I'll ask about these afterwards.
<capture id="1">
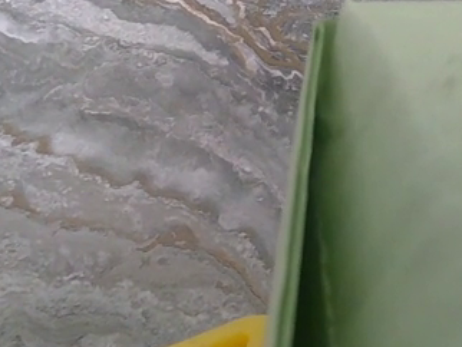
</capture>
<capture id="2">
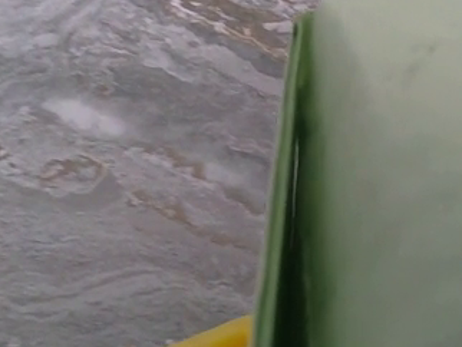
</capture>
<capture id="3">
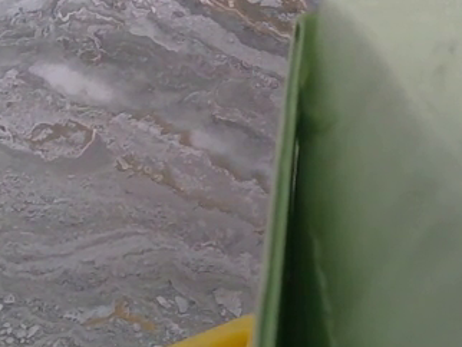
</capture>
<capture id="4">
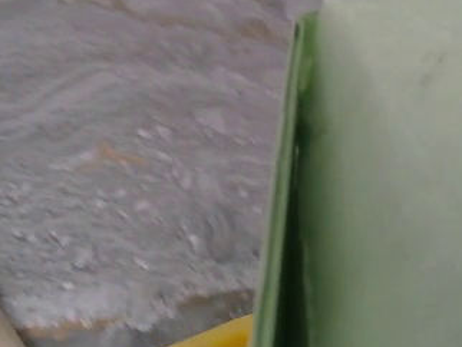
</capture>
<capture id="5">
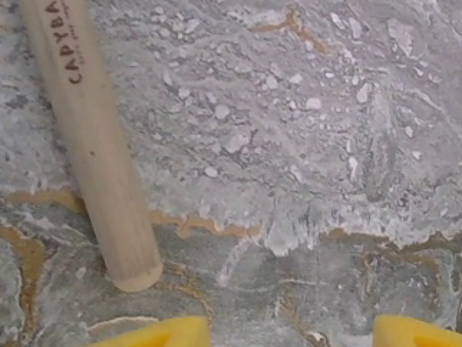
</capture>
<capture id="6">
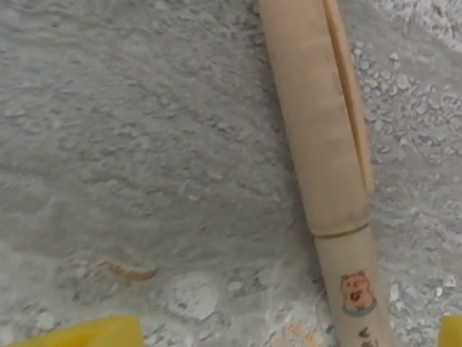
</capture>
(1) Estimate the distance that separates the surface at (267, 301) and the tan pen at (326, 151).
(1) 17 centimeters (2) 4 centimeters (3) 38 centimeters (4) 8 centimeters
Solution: (2)
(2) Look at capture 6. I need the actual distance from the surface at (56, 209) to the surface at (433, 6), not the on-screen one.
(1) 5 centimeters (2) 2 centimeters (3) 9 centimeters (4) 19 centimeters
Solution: (3)
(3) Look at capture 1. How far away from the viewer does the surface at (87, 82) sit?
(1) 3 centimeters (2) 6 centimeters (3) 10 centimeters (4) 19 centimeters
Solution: (4)
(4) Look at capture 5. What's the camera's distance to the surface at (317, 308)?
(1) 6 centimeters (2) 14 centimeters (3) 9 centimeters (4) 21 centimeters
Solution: (2)
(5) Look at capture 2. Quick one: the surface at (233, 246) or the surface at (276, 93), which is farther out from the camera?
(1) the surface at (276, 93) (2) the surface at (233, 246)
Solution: (1)
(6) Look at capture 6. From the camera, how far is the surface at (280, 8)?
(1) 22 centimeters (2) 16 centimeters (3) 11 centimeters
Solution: (3)
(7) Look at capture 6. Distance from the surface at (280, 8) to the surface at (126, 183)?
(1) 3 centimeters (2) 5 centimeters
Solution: (2)
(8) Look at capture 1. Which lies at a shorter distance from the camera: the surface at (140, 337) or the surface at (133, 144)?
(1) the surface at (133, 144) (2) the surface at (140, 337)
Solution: (2)
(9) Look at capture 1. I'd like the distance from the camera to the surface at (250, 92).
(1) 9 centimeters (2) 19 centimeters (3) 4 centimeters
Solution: (2)
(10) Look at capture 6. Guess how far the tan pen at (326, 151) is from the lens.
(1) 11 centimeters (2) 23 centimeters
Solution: (1)
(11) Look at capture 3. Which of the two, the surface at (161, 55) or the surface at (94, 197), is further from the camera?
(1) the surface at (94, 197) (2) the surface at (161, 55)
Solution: (2)
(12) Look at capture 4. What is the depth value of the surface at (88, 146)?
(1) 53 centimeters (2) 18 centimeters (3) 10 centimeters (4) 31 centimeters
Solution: (2)
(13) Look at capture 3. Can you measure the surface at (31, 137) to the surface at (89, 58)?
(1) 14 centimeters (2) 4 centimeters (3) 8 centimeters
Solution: (2)
